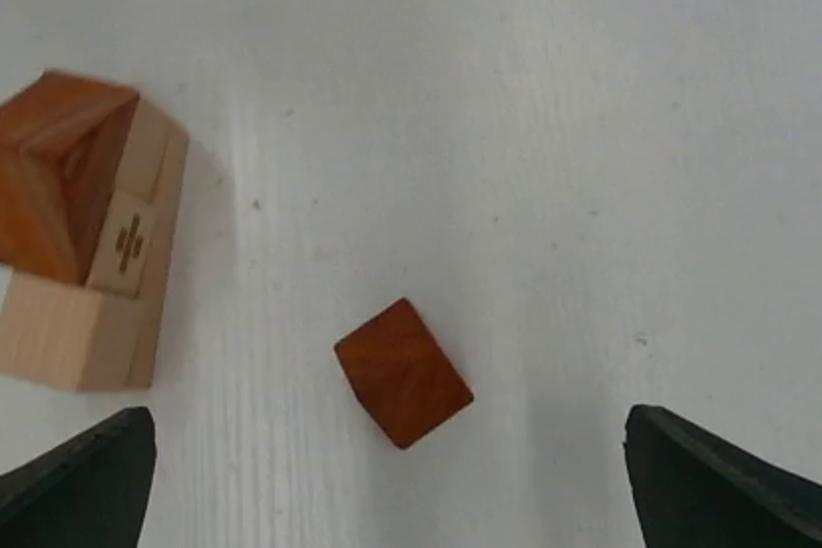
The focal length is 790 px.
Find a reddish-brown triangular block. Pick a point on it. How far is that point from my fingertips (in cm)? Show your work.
Where the fingertips would meet: at (394, 406), depth ≈ 14.9 cm
Reddish-brown triangular block: at (42, 154), depth ≈ 19.6 cm
Forward = object depth − fingertip depth = 19.6 − 14.9 = 4.7 cm
Right of the fingertips ≈ -8.9 cm
Down from the fingertips ≈ -5.7 cm
Straight-line distance = √(forward² + right² + down²) = √(4.7² + (-8.9)² + (-5.7)²) = 11.6 cm
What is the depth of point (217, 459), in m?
0.257
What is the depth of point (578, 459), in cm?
24.7
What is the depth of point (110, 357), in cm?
23.3
